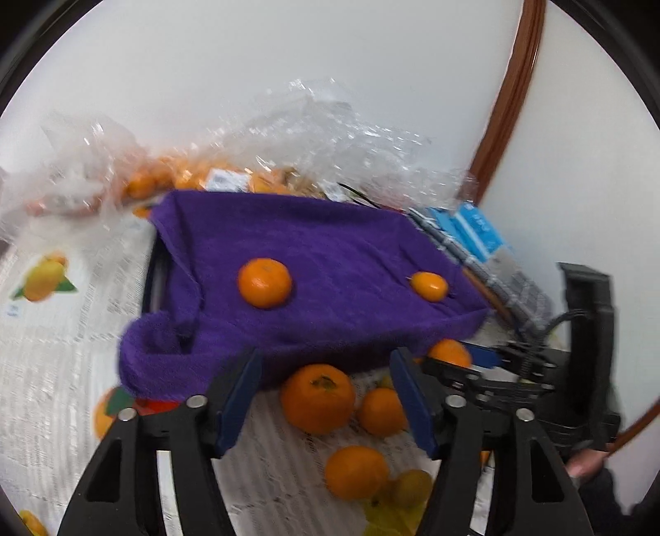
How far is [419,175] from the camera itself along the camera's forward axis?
52.8 cm

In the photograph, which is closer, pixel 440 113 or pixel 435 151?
pixel 440 113

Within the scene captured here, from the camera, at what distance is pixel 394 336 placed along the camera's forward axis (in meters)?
0.17

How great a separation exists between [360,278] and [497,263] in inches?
10.74

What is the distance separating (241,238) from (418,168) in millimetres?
474

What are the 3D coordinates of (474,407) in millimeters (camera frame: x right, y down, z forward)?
(51, 41, 68)

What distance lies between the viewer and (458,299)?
0.928 ft

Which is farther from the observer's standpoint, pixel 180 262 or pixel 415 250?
pixel 415 250

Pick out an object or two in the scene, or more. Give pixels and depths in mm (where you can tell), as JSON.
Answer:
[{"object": "large orange", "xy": [317, 398], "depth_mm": 123}, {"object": "yellow-green fruit", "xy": [412, 487], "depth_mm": 106}, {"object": "purple towel", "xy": [330, 256], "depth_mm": 274}, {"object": "crinkled clear plastic bag", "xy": [330, 136]}, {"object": "printed newspaper", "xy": [62, 330]}]

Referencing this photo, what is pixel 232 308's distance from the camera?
181 millimetres

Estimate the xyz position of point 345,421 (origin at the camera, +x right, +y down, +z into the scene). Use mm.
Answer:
(11, 76, 128)

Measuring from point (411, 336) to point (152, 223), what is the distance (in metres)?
0.24

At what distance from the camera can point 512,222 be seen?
0.54 metres

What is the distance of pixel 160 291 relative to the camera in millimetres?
159

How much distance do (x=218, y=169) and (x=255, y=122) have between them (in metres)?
0.11

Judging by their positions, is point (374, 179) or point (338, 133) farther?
point (374, 179)

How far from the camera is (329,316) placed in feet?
0.68

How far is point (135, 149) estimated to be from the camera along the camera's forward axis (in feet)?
0.71
